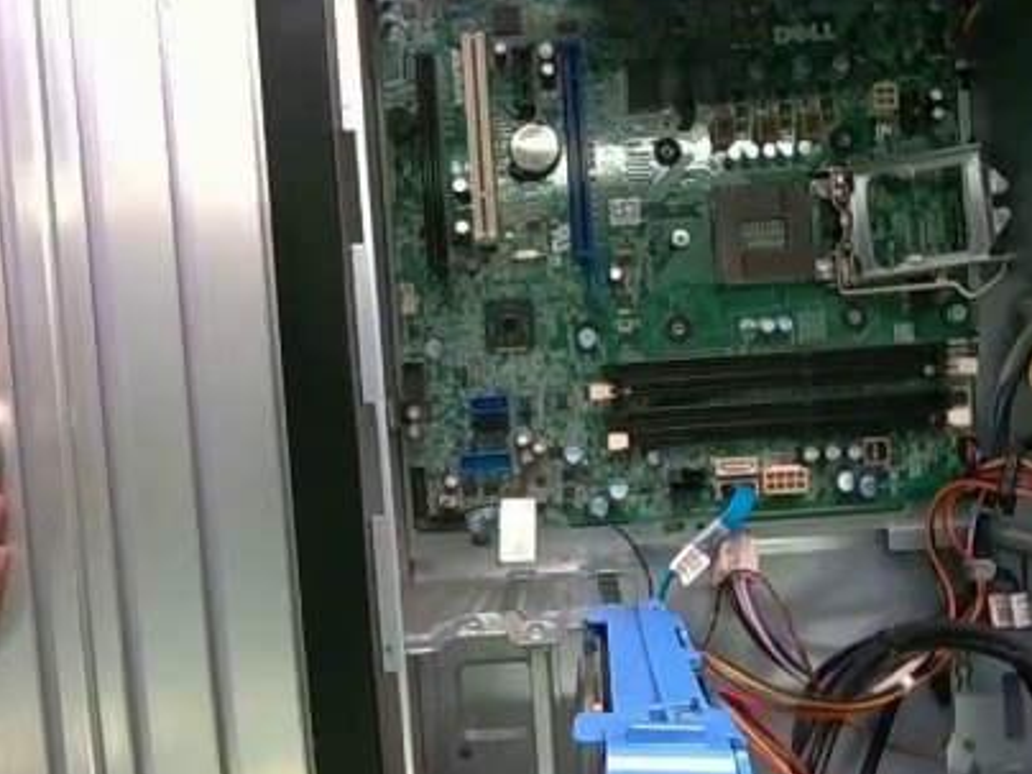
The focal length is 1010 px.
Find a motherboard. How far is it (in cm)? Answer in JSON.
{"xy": [696, 228], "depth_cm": 42.7}
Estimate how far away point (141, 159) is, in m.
0.450
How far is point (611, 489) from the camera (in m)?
0.424
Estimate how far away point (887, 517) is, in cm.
43.9
